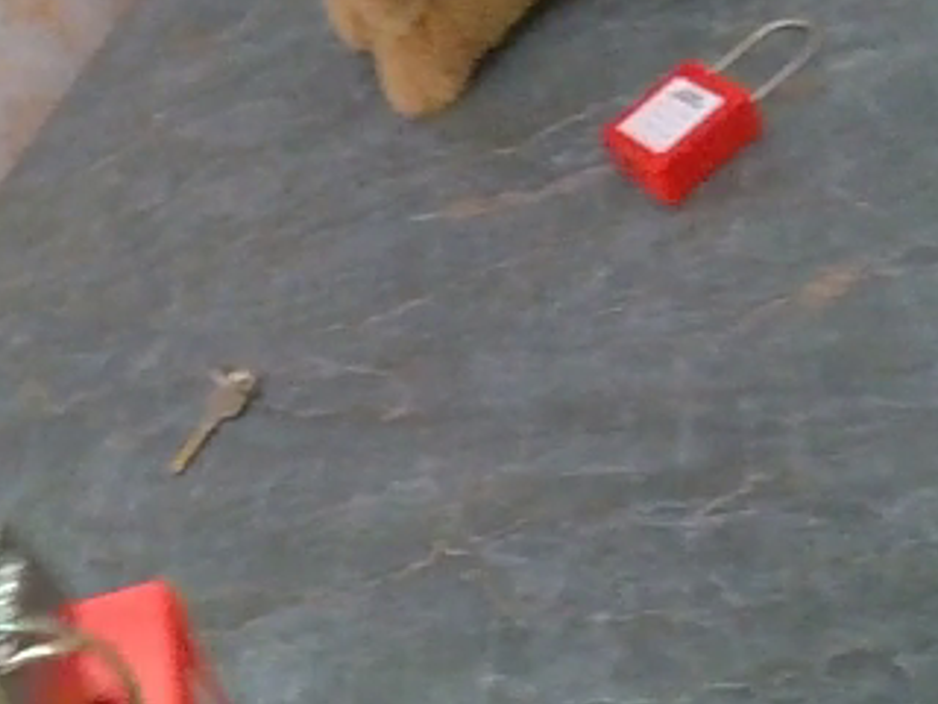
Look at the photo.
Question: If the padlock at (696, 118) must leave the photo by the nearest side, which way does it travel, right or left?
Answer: Right

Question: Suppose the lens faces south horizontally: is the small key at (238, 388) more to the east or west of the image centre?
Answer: East

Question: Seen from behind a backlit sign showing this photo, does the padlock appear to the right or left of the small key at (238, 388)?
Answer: Left

